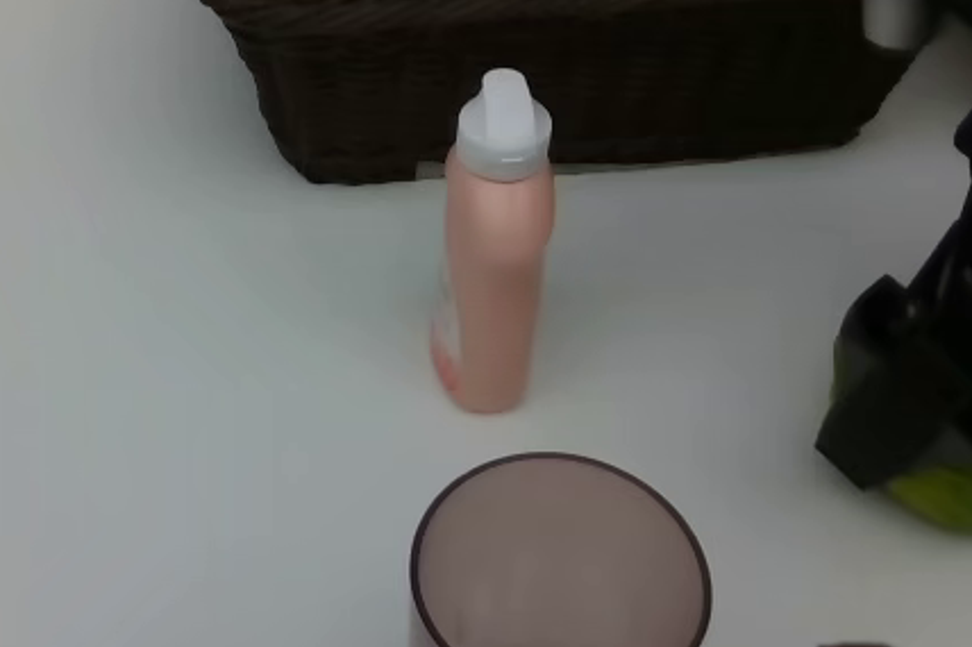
From the image, the width of the pink bottle is estimated at 31 mm.
In this image, the depth of the pink bottle is roughly 407 mm.
The distance from the camera to the cup comes out to 369 mm.
